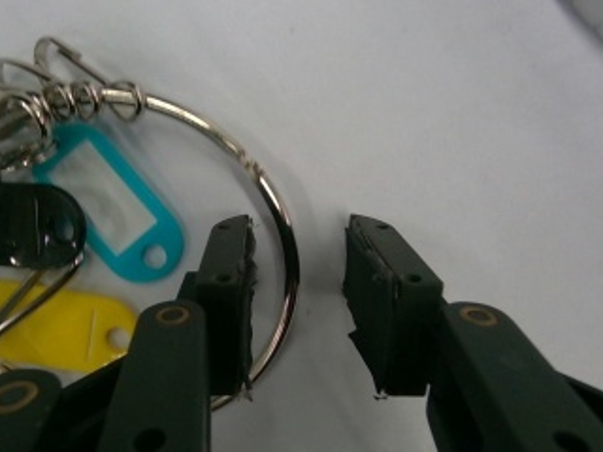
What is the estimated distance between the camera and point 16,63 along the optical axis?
101 millimetres

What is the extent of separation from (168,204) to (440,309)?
0.073 meters

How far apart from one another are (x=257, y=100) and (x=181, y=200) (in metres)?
0.034

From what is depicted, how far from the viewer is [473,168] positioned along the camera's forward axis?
11.5 centimetres

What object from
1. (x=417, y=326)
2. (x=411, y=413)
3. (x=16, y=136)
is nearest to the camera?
(x=417, y=326)

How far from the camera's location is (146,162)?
10.7 cm

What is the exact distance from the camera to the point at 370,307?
8.1 centimetres

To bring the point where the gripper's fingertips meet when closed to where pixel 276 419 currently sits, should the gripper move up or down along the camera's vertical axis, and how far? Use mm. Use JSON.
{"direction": "down", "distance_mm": 47}

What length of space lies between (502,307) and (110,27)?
131 mm

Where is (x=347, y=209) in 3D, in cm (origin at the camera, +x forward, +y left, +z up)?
(11.2, -1.2, 0.4)

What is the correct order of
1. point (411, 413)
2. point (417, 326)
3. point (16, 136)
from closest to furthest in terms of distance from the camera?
point (417, 326), point (16, 136), point (411, 413)

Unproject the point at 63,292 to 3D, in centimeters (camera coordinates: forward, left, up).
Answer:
(10.3, 6.3, -1.8)

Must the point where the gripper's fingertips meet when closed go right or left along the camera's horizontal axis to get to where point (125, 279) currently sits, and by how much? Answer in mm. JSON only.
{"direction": "left", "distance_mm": 46}

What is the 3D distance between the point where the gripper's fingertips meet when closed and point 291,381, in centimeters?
3.7

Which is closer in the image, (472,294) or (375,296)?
(375,296)

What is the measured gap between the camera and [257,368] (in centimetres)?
11.0

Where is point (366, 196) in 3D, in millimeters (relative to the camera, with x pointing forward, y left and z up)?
(113, -17, 8)

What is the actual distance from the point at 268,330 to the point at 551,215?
0.083 meters

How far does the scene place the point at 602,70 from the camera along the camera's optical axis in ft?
0.380

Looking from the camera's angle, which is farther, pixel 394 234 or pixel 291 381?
pixel 291 381

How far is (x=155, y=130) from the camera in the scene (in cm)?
10.7

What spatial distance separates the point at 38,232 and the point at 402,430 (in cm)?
11.0

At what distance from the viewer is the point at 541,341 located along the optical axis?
0.118 m

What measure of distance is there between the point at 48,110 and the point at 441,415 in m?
0.107

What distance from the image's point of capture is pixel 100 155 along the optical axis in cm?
10.3

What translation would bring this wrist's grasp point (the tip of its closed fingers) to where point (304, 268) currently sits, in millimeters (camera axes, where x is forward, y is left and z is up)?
(0, -2, -5)

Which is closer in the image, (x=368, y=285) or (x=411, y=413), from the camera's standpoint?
(x=368, y=285)
